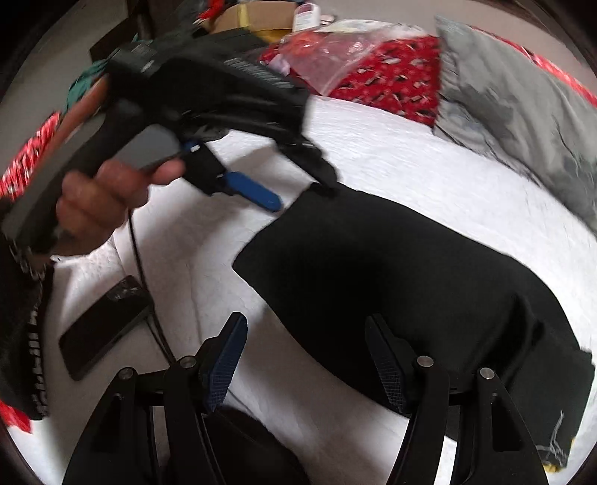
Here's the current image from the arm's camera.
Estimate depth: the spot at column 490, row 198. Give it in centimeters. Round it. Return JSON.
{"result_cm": 22}
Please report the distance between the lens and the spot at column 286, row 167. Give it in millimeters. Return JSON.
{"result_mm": 285}
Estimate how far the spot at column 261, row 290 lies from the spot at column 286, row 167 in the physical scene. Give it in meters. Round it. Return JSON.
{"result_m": 0.18}
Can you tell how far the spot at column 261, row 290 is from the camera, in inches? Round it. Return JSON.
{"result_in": 7}
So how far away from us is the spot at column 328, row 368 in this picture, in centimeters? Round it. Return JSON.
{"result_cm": 14}
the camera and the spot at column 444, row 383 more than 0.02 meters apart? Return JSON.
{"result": true}
